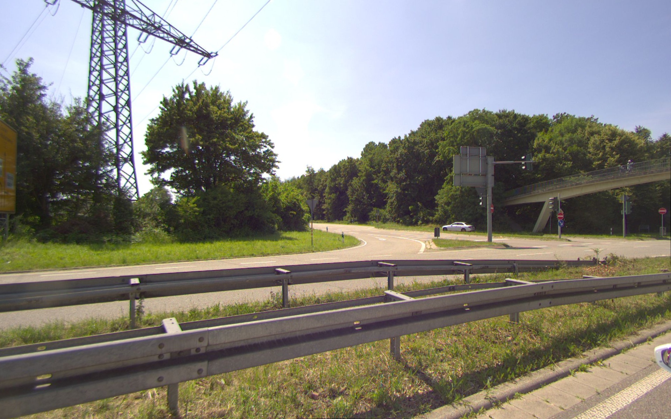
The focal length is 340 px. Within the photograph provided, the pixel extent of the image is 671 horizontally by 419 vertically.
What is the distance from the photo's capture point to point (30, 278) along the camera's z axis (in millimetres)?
9196

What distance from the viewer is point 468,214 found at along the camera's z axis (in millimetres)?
52193

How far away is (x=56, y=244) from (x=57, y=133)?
774 centimetres

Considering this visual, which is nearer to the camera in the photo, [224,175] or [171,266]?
[171,266]

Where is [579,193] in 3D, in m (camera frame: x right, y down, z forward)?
(34.06, -2.44, 48.47)

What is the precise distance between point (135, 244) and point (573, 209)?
51965 millimetres

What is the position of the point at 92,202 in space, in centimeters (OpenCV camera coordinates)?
(-1482, -57, 2074)

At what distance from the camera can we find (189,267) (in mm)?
11256

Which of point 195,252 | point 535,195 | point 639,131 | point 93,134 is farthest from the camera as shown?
point 639,131

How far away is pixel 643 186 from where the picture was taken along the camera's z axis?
4927cm

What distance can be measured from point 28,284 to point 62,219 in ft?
42.3

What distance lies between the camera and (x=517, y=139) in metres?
54.5

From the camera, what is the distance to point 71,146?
18.8m

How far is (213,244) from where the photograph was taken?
1810cm

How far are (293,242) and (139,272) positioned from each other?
11554 millimetres

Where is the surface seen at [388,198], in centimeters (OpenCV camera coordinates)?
(1069, -272, 7234)

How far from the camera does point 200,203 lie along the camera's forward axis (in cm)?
2252

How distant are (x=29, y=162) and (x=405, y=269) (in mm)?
20852

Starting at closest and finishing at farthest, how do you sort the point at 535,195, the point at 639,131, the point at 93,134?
the point at 93,134 < the point at 535,195 < the point at 639,131

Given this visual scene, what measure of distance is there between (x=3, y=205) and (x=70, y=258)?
13.8ft

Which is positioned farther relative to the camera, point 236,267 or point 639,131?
point 639,131

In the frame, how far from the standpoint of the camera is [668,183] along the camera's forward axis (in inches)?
2088

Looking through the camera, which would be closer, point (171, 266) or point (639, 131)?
point (171, 266)
